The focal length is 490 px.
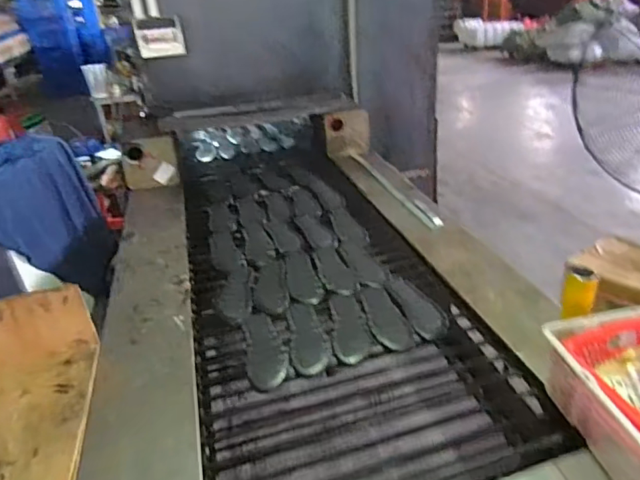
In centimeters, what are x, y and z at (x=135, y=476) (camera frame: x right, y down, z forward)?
(-36.6, 47.1, 99.7)

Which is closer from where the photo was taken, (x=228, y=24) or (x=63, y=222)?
(x=63, y=222)

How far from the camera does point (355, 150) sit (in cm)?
237.7

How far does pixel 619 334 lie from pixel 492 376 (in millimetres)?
432

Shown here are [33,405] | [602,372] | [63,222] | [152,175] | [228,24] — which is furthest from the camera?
[228,24]

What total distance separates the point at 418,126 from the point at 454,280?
1.47 metres

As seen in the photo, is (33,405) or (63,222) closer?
(33,405)

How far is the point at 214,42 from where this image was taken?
2458 millimetres

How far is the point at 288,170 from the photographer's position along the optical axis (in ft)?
7.72

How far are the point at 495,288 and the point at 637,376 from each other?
1.598 feet

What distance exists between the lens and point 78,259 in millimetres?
1983

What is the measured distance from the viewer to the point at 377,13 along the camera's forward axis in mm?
2435

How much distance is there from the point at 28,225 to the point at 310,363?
3.749 ft

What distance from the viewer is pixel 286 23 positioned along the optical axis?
2.47 m

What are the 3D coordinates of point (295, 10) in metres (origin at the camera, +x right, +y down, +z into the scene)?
(-0.120, -1.144, 2.448)

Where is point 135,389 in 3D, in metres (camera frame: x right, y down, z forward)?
(-0.430, 0.352, 1.176)

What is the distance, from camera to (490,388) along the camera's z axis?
1.39 metres

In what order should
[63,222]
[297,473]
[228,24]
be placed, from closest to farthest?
[297,473] → [63,222] → [228,24]

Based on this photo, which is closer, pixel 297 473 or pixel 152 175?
pixel 297 473

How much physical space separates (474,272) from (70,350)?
1.15 meters

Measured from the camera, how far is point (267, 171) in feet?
7.81

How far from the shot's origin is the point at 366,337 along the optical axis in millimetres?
1289

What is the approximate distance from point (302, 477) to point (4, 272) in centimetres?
120.6
